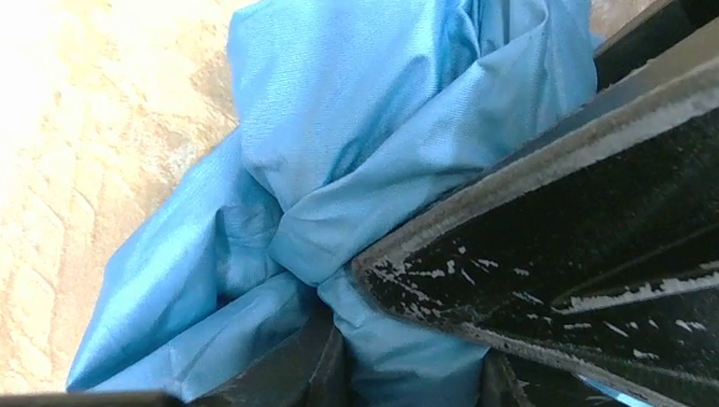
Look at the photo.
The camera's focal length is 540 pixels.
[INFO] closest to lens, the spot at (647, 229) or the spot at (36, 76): spot at (647, 229)
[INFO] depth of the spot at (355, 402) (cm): 11.3
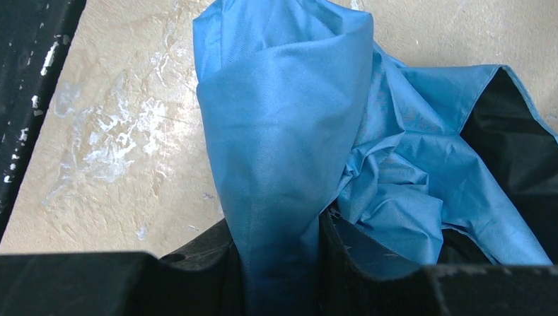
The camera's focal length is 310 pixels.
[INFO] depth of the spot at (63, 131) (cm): 16.9
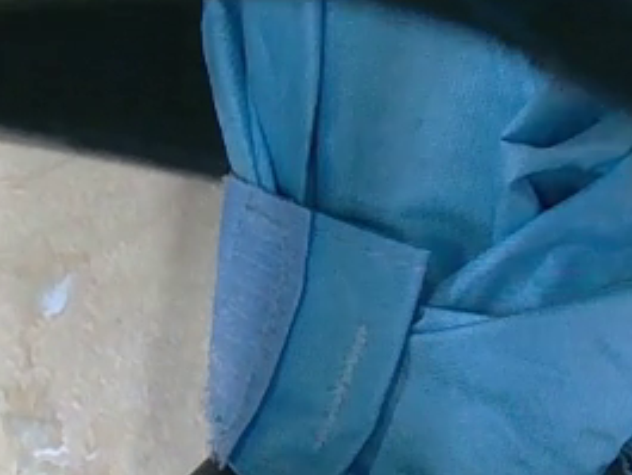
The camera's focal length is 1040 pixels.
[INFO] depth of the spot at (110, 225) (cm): 19.7
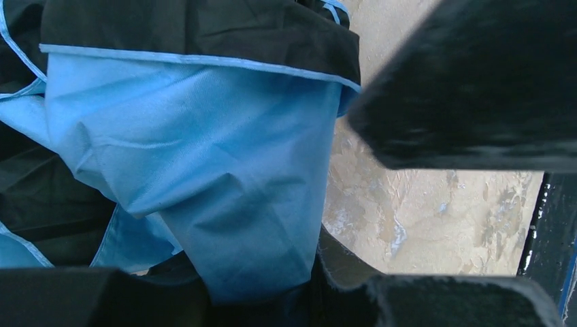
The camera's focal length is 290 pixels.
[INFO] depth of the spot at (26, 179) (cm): 11.7
